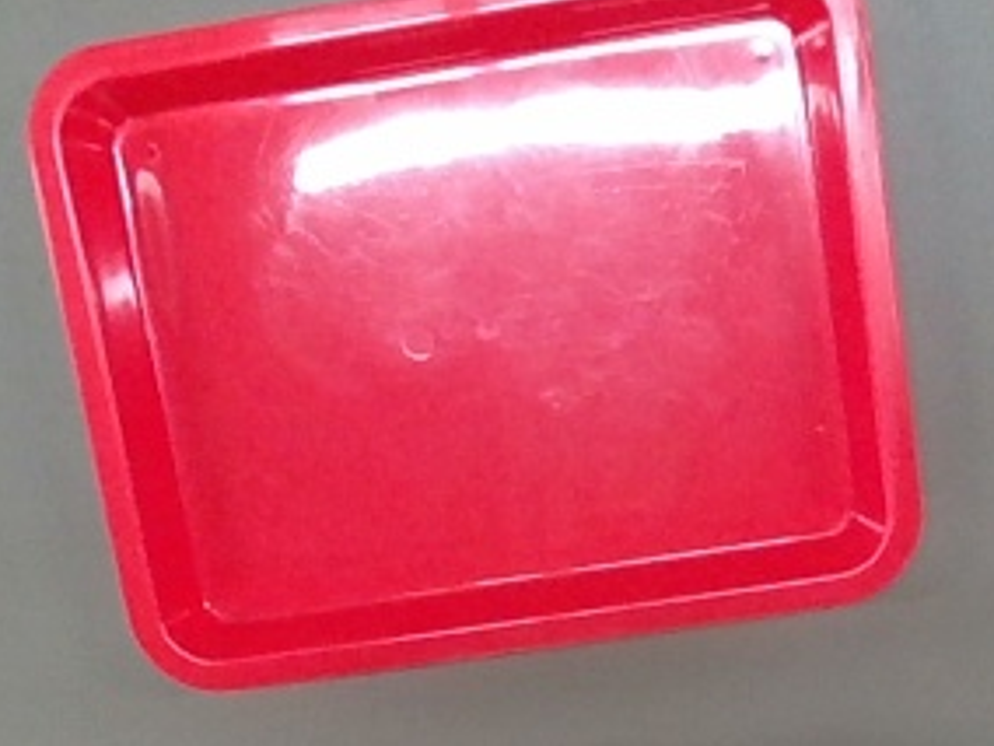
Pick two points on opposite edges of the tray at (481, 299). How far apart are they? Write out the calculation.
Physical size: about 32.9 cm
Edge pixels: (80, 379), (889, 256)
Size in pixels = sqrt((889 - 80)^2 + (379 - 256)^2) = 818 px
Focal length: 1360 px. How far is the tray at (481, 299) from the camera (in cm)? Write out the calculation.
Distance from the camera = focal length * physical size / size in pixels = 1360 * 32.9 / 818 = 54.7 cm
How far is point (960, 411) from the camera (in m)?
0.57
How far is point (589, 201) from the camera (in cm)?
55.8
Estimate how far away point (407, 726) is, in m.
0.60
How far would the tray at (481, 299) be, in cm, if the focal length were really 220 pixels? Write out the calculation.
Distance from the camera = focal length * physical size / size in pixels = 220 * 32.9 / 818 = 8.8 cm
